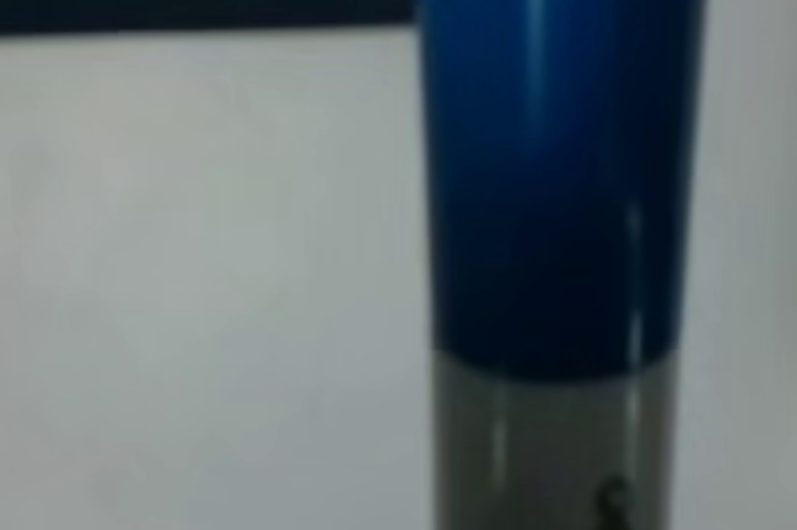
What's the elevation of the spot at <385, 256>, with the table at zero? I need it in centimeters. Its height is 0.0 cm.
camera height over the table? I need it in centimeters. The camera is at 22.9 cm.
